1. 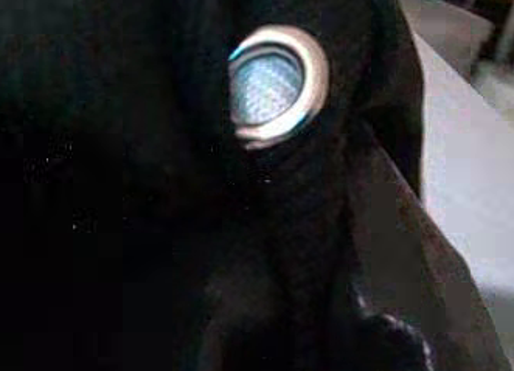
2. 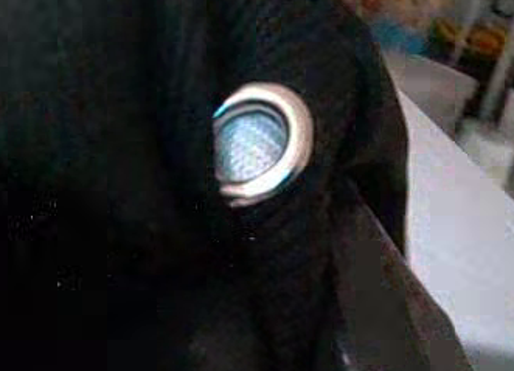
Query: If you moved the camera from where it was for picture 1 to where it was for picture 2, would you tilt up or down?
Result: up
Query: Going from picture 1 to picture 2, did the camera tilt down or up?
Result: up
